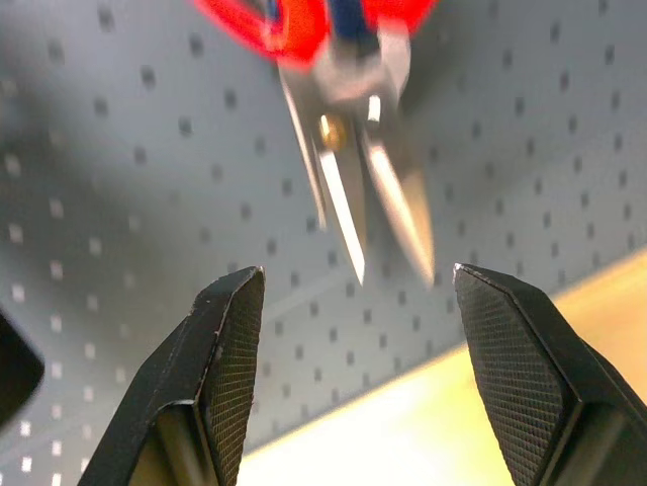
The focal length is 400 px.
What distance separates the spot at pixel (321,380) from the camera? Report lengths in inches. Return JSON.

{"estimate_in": 10.8}

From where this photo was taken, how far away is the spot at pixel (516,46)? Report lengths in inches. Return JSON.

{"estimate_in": 7.5}

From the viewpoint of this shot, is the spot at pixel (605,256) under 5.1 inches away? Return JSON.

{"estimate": false}

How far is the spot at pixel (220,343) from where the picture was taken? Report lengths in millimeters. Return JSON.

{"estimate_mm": 69}

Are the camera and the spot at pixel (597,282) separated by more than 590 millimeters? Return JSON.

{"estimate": false}

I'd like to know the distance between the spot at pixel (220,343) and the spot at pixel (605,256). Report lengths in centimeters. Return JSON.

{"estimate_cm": 28.2}

